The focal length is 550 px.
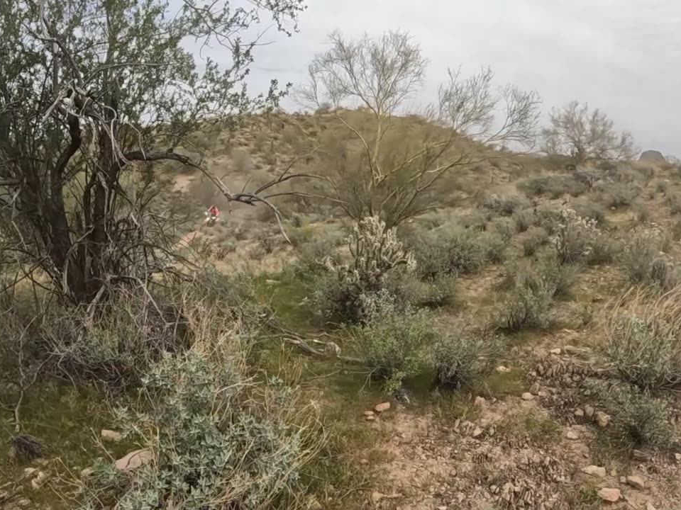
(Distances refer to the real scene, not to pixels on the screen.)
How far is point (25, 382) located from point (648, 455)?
4.42 metres

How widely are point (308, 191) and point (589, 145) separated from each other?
15.6 metres

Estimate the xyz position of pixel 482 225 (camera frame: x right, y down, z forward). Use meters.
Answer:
(3.26, -0.68, 12.92)

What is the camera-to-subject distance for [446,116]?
10.5 m

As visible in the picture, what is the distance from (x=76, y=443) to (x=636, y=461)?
3.66 m

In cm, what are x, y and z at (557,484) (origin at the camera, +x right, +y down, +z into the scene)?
(131, 140, 345)

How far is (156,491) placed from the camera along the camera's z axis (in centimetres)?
262

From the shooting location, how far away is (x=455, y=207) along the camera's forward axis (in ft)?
46.7

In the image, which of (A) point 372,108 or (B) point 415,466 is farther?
(A) point 372,108

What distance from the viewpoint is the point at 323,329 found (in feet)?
19.3

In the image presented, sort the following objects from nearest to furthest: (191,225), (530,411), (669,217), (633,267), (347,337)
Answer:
(530,411), (347,337), (633,267), (191,225), (669,217)

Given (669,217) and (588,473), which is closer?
(588,473)

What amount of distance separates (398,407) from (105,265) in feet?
9.19

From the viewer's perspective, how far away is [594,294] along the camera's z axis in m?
6.87

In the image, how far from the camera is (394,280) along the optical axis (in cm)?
642

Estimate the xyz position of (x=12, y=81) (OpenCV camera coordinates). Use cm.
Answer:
(-255, -135, 410)

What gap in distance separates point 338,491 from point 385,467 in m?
0.41

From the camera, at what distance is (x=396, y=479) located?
135 inches

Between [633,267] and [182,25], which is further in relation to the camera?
[633,267]

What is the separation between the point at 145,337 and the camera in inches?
162

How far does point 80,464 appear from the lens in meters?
3.33

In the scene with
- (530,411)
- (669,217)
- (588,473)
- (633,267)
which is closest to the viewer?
(588,473)

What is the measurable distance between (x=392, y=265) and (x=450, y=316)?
840 mm
